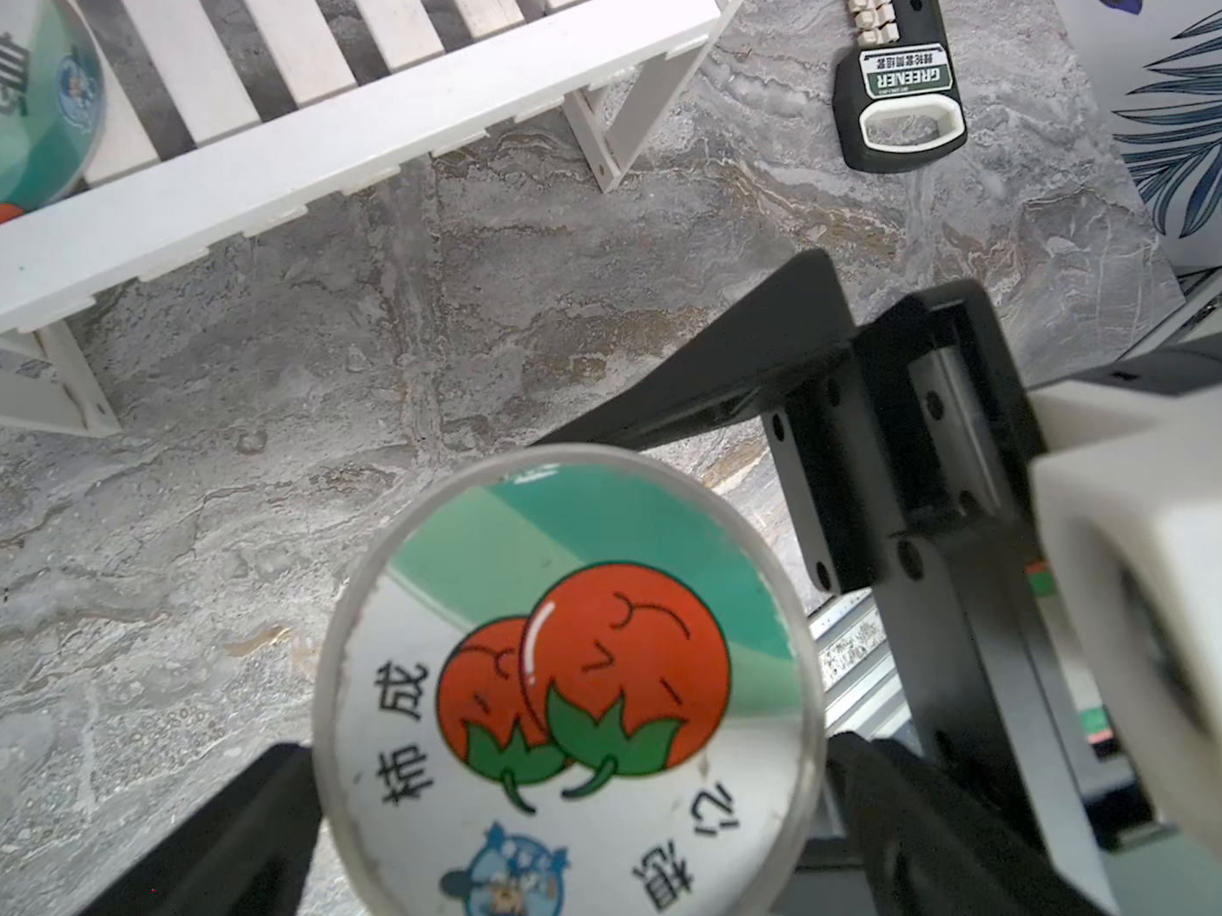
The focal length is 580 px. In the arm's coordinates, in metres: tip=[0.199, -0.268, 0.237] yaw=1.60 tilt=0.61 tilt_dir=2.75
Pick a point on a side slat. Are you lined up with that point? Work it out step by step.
Side slat: pixel (301, 73)
Spot straight below the gripper: (588, 778)
Offset right in the picture ≈ -0.064 m
Offset up in the picture ≈ 0.165 m
Picture right, in the arm's axes = (cos(yaw), sin(yaw)) = (cos(1.60), sin(1.60)) = (-0.029, 1.000)
Picture up, in the arm's axes = (-sin(yaw), cos(yaw)) = (-1.000, -0.029)
Move = offset right · picture right + offset up · picture up = -0.064 · (-0.029, 1.000) + 0.165 · (-1.000, -0.029) = (-0.163, -0.069) m
Goal = tip + move = (0.199, -0.268) + (-0.163, -0.069) = (0.036, -0.337) m
Distance to move = √((-0.163)² + (-0.069)²) = 0.177 m
Lined up (within 0.02 m)? 0.177 ≥ 0.02, so no
